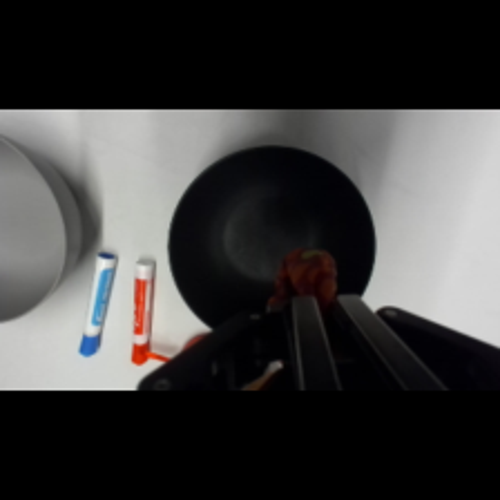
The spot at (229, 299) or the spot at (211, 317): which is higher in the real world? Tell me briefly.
It's the spot at (211, 317).
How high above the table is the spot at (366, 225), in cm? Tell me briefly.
Its height is 5.8 centimetres.
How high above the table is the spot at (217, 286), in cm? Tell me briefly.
It's 2.6 centimetres up.
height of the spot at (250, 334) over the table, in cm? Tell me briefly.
It's 19.2 centimetres up.
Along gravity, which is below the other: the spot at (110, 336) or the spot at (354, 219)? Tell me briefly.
It's the spot at (110, 336).
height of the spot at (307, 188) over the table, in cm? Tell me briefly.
It's 1.6 centimetres up.
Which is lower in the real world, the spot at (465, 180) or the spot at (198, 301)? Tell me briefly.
It's the spot at (465, 180).
